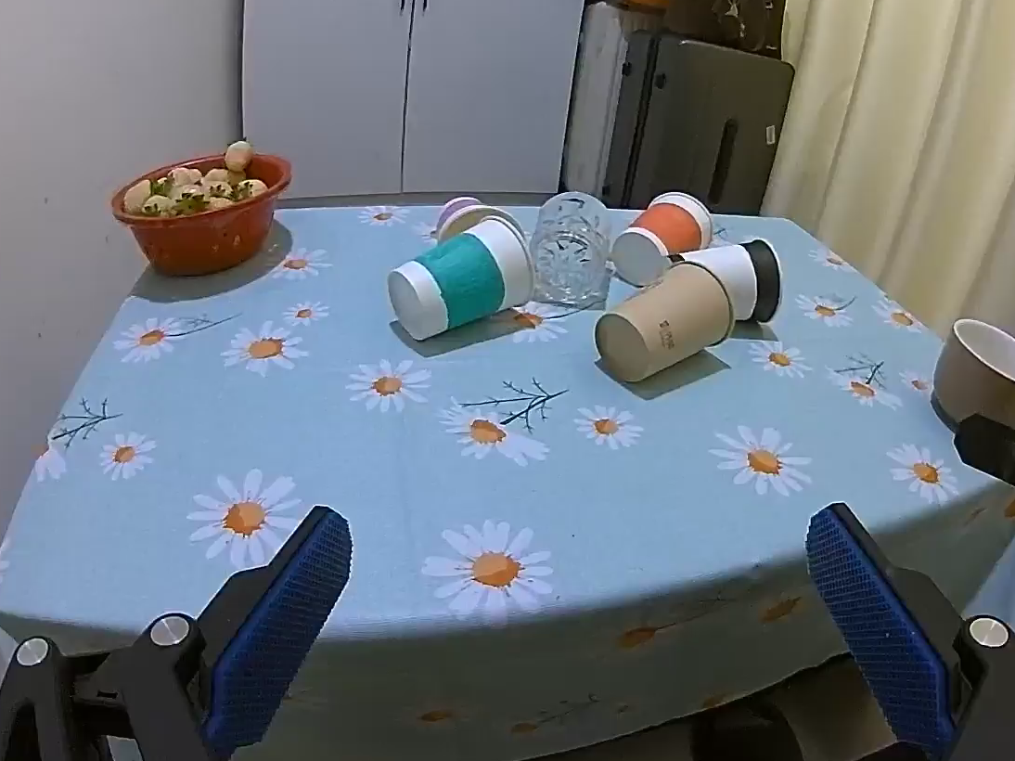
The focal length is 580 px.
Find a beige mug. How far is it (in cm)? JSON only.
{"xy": [984, 366], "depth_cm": 36.4}
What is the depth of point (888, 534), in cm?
31.5
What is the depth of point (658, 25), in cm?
133.6
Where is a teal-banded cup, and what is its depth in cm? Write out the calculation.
Position in the image: (474, 274)
Edges: (391, 301), (529, 252)
Size in the image = sqrt((529 - 391)^2 + (301 - 252)^2) = 146 px
True size: about 10.6 cm
Distance from the camera = focal length * true size / size in the image = 580 * 10.6 / 146 = 42.1 cm
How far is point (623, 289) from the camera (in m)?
0.522
